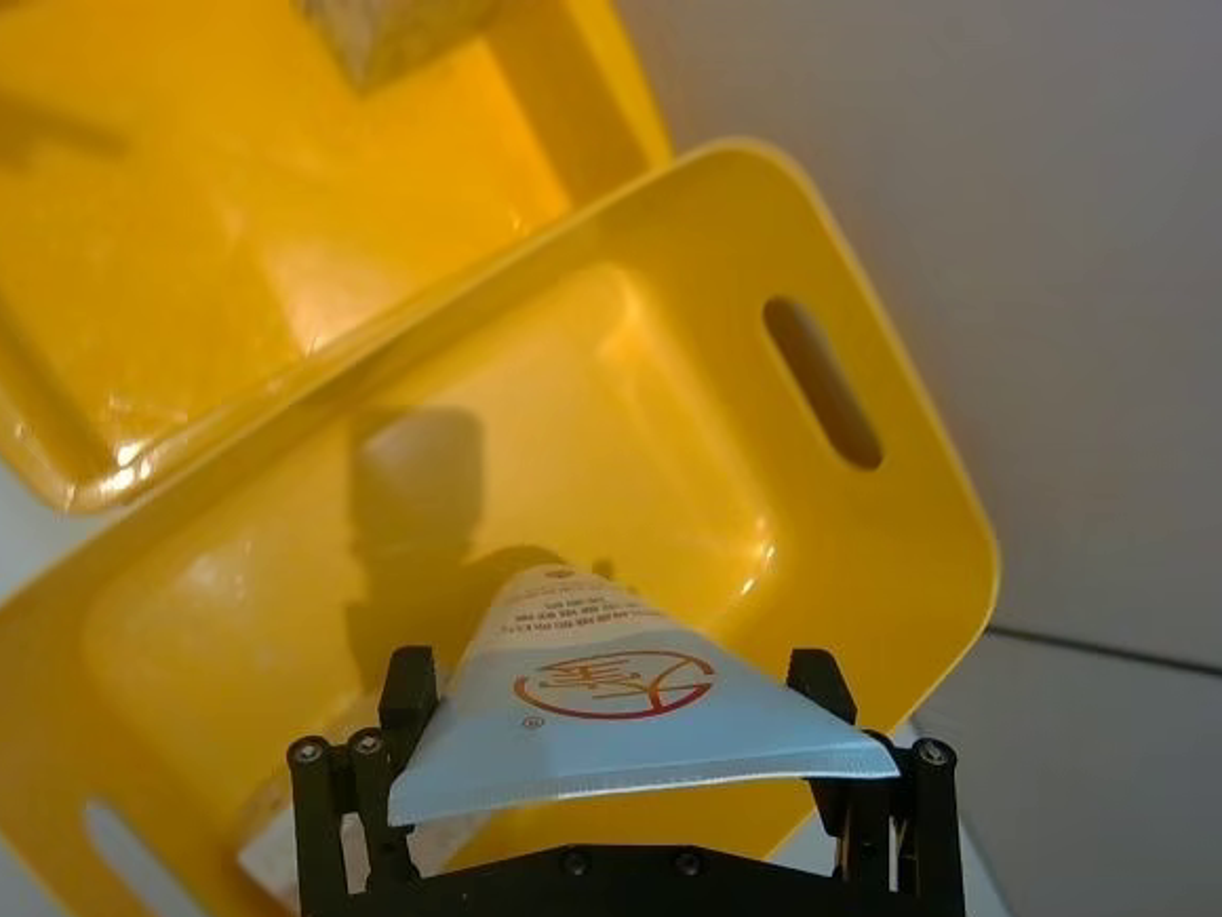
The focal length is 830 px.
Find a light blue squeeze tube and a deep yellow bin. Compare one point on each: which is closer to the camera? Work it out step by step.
Light blue squeeze tube: at (584, 694), depth ≈ 15.6 cm
Deep yellow bin: at (626, 405), depth ≈ 38.0 cm
Comparison: 15.6 < 38.0
Answer: light blue squeeze tube
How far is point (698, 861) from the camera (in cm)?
11.8
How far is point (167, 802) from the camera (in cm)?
29.8
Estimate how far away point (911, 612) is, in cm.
33.5
